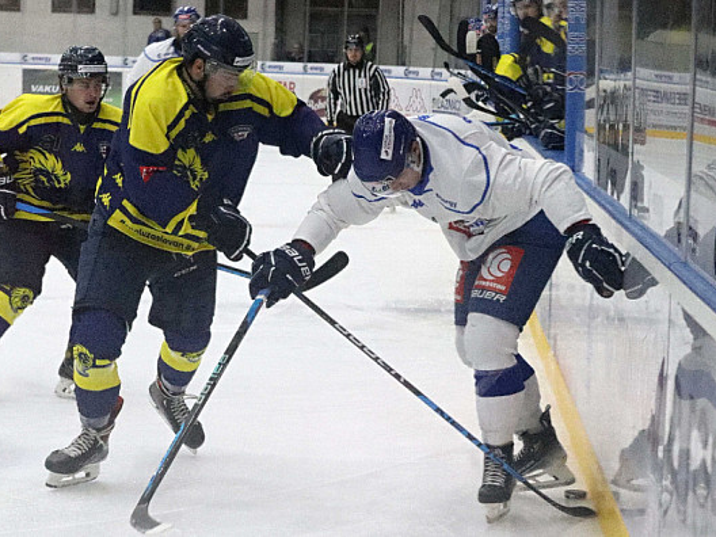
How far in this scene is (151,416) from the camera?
7.17 metres

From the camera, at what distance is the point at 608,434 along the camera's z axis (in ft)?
18.2

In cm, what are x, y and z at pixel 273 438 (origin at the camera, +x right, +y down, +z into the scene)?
(-24, 48, 669)

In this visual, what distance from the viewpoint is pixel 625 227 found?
5.18 meters

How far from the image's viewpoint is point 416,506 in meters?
5.60

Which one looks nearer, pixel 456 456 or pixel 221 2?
pixel 456 456

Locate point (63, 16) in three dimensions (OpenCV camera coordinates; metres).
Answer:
(-4.02, -3.43, 32.33)

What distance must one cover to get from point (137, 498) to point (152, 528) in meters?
0.47

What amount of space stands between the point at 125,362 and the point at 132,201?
114 inches

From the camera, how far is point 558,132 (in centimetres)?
935

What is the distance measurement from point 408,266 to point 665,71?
7933 mm

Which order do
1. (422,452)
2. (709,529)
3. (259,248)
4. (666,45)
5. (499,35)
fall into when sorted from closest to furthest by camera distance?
1. (709,529)
2. (666,45)
3. (422,452)
4. (259,248)
5. (499,35)

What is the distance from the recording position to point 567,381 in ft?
24.1

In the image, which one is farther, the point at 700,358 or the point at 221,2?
the point at 221,2

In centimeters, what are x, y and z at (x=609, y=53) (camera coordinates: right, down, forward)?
(67, -57, 630)

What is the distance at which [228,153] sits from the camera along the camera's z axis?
19.1ft

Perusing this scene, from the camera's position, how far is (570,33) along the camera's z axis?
26.2 ft

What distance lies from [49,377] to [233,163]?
2308mm

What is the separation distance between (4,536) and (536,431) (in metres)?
1.33

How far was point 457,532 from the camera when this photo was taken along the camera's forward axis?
17.2 ft

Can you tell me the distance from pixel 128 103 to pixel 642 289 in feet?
4.75

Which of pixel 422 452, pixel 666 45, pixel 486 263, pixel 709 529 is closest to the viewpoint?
pixel 709 529

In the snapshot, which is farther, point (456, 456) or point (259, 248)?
point (259, 248)
